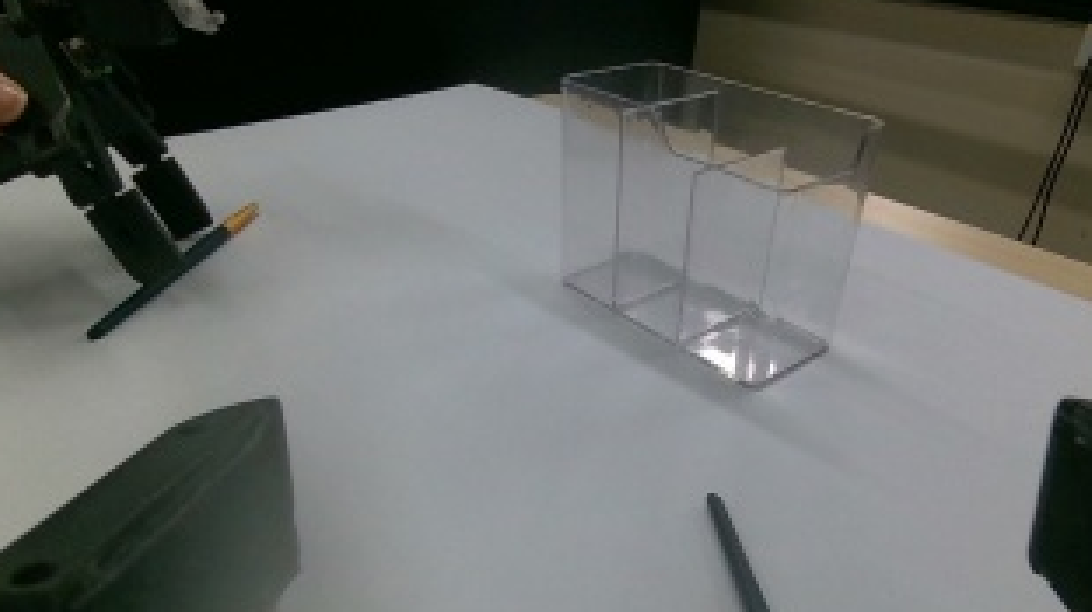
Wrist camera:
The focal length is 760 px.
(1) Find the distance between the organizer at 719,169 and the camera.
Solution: 11.1 in
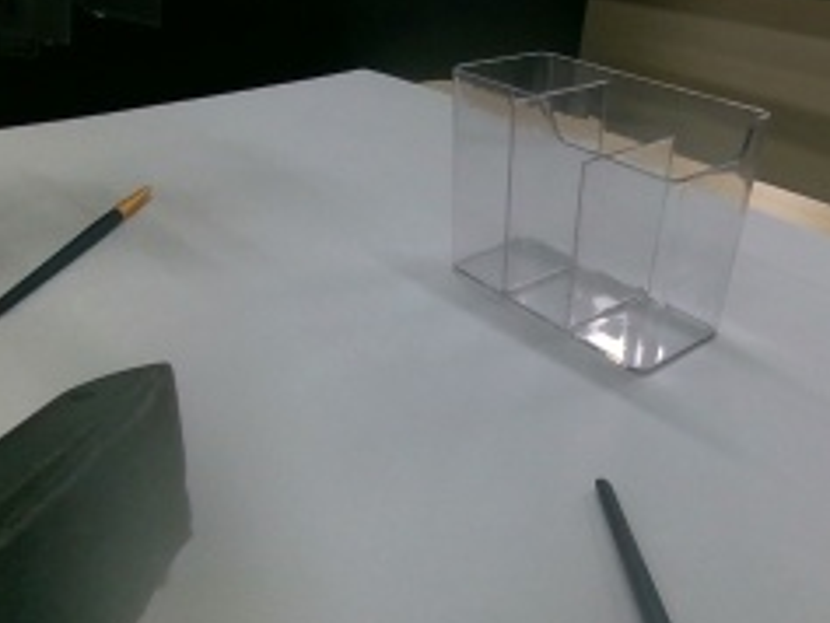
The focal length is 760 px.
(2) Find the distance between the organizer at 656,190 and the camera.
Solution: 10.7 in
